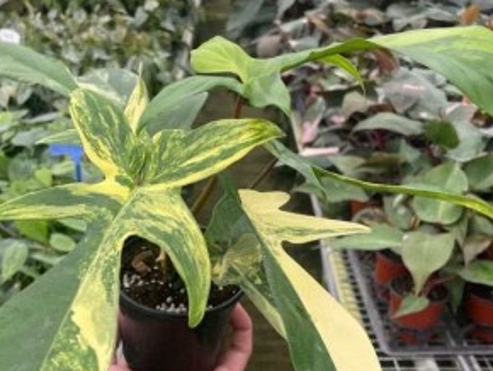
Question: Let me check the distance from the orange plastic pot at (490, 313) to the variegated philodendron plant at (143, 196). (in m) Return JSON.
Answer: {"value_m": 0.85}

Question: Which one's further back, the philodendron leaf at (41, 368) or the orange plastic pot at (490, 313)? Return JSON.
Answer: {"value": "orange plastic pot"}

